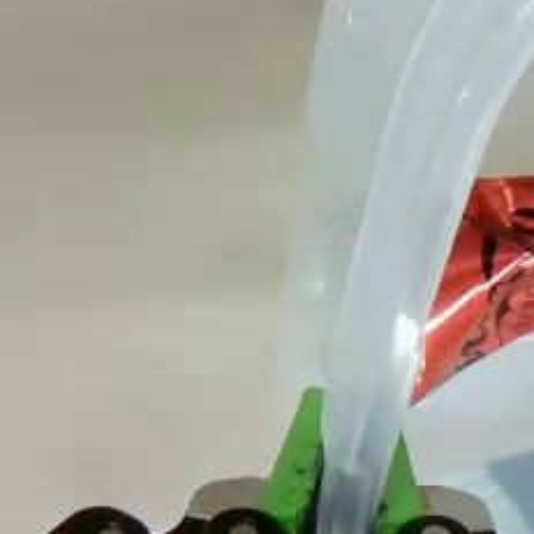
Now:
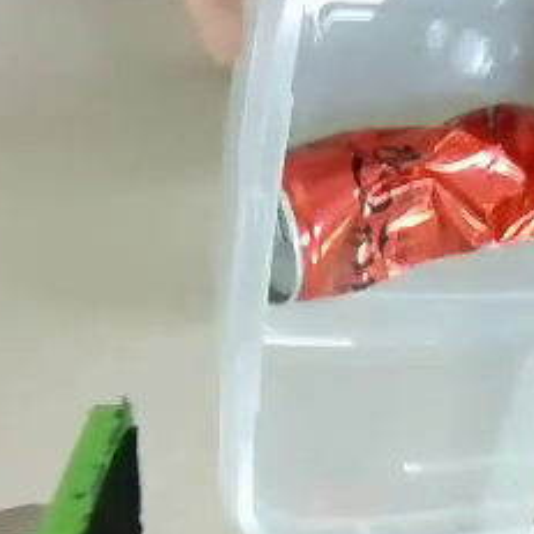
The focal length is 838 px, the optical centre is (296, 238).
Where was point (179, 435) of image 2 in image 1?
[199, 289]
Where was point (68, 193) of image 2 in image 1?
[39, 3]
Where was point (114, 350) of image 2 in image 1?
[113, 192]
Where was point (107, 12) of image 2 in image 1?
out of view
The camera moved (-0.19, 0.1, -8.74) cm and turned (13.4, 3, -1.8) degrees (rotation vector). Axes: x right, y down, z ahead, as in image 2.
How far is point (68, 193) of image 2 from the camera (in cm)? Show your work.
Match in image 1: (39, 3)
Lens distortion: too large to triangulate
Depth ≈ 39.8 cm
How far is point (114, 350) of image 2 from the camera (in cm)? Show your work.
Match in image 1: (113, 192)
Lens distortion: small
With the camera's turn undone = (113, 192) rotated by (-13.4, -3, 1.8) degrees = (62, 384)
Shift in x = 62 − 114 = -52 px
Pixels from centre = 62 − 296 = -234 px
Depth = (focal length × move right − pixels from centre × move ahead) / shift = (838 × (-0.19) − (-234) × (-8.74)) / (-52) = (-159.22 − 2045.16) / (-52) = -2204.38 / (-52) = 42.4 cm
